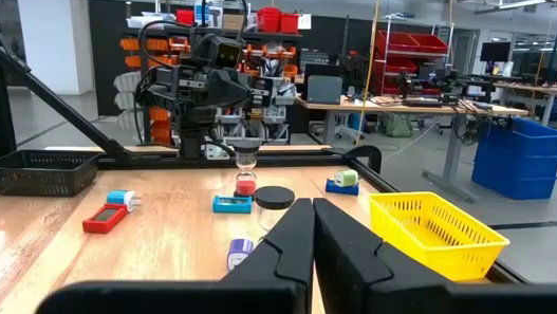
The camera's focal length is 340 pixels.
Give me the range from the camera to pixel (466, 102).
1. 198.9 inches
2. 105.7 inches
2
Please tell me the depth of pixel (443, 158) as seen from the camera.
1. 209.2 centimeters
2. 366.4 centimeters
2
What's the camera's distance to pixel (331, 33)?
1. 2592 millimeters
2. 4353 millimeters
2
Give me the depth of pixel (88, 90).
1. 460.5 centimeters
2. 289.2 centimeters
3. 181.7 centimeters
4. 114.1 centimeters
1
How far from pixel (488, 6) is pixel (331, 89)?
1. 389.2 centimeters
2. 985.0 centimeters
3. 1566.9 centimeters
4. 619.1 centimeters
1
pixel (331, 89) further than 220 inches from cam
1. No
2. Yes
1
